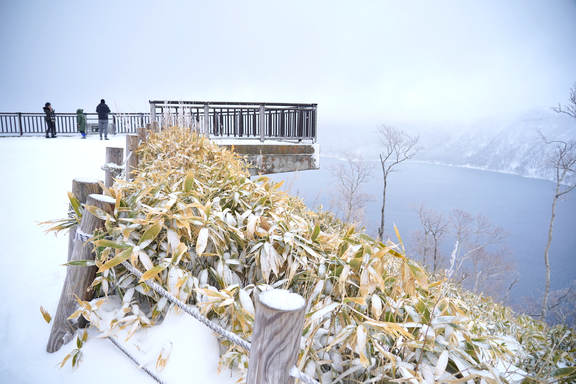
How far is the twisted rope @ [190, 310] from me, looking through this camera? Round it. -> 208 centimetres, roughly.
